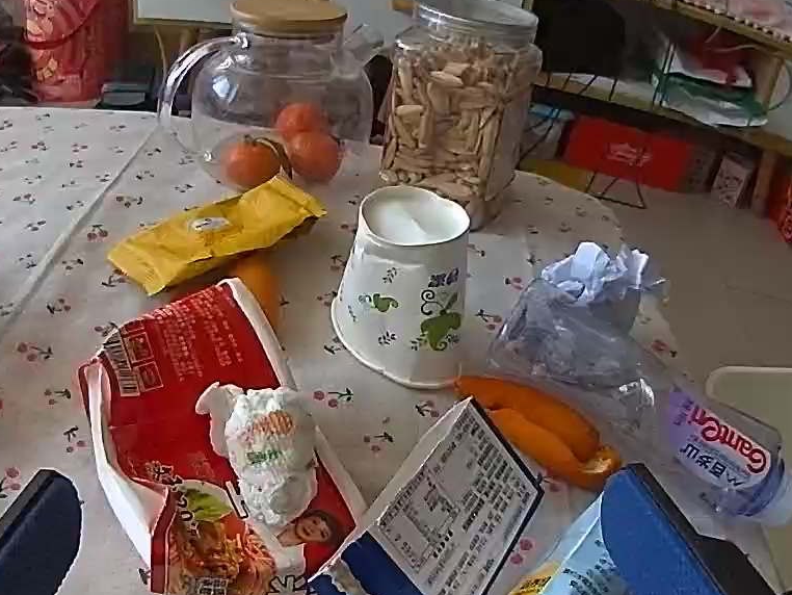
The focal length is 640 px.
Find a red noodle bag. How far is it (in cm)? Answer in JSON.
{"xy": [209, 454], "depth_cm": 23.7}
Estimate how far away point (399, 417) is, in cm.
30.7
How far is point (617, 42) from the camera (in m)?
1.114
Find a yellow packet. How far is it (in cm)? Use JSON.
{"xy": [214, 230], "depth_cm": 38.3}
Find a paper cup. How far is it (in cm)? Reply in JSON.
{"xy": [406, 298], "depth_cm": 29.7}
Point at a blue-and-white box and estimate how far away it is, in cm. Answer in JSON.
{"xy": [438, 537], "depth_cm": 21.9}
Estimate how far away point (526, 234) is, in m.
0.448
